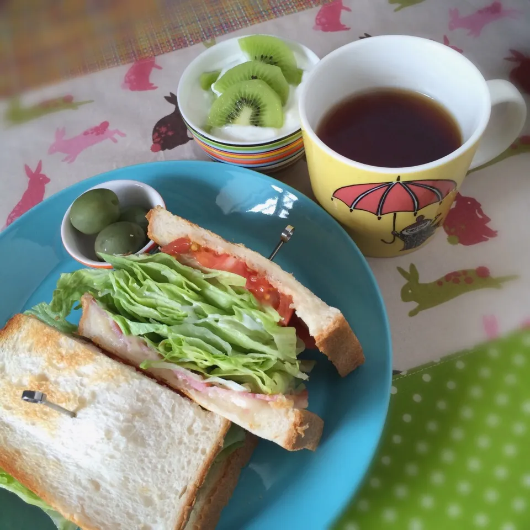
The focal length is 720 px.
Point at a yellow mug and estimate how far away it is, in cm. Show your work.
Position in the image: (411, 189)
Edge pixels: (346, 230), (456, 51)
Span in pixels = sqrt((456 - 346)^2 + (230 - 51)^2) = 210 px
Real span ≈ 9.1 cm
Distance from the camera = focal length * real span / span in pixels = 720 * 9.1 / 210 = 31.2 cm
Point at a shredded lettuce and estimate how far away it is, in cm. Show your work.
Position in the image: (192, 319)
Edge pixels: (62, 275), (305, 365)
Span in pixels = sqrt((305 - 62)^2 + (365 - 275)^2) = 259 px
Real span ≈ 11.9 cm
Distance from the camera = focal length * real span / span in pixels = 720 * 11.9 / 259 = 33.1 cm
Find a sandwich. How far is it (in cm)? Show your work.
Position in the image: (214, 326)
Edge pixels: (62, 275), (344, 375)
Span in pixels = sqrt((344 - 62)^2 + (375 - 275)^2) = 299 px
Real span ≈ 13.8 cm
Distance from the camera = focal length * real span / span in pixels = 720 * 13.8 / 299 = 33.2 cm
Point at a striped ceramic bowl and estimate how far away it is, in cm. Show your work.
Position in the image: (245, 138)
Edge pixels: (187, 65), (292, 163)
Span in pixels = sqrt((292 - 187)^2 + (163 - 65)^2) = 144 px
Real span ≈ 7.5 cm
Distance from the camera = focal length * real span / span in pixels = 720 * 7.5 / 144 = 37.5 cm
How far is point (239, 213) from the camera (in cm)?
37.5
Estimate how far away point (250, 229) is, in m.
0.373
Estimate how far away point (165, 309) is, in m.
0.334
